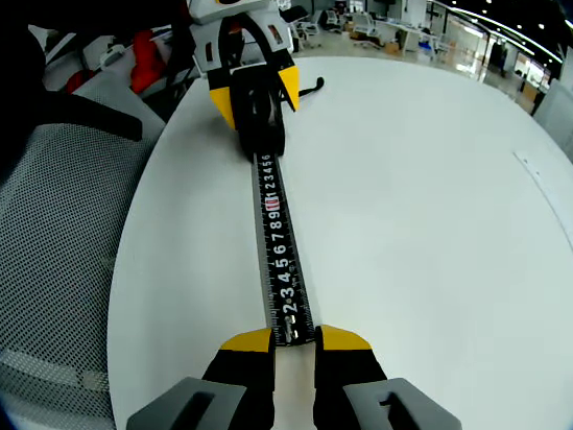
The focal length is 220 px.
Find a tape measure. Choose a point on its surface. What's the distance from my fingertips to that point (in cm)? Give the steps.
Where the fingertips would meet: pixel (302, 319), depth: about 12.5 cm
Tape measure: pixel (291, 324), depth: about 11.5 cm
Ahead = object depth - fingertip depth = 11.5 - 12.5 = -1.0 cm
Right of the fingertips: about -0.6 cm
Down from the fingertips: about -0.2 cm
Straight-line distance = sqrt(ahead^2 + right^2 + down^2) = sqrt((-1.0)^2 + (-0.6)^2 + (-0.2)^2) = 1.2 cm
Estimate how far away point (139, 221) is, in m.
0.184
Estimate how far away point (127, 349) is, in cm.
11.4
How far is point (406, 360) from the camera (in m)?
0.109
